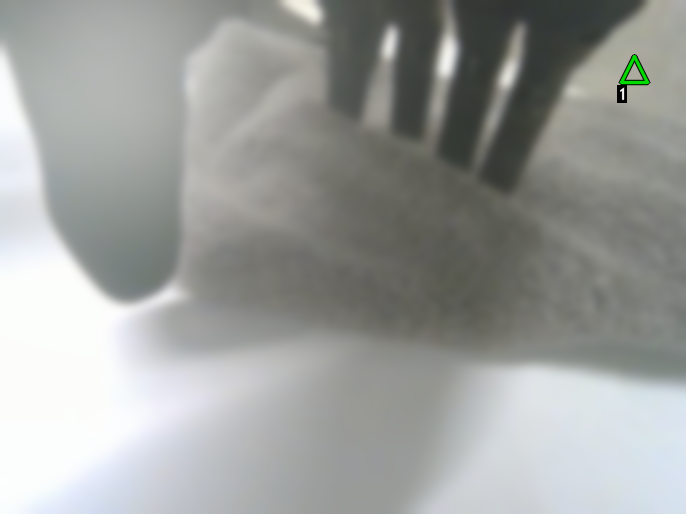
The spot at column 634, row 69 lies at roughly 0.638 m from the camera.
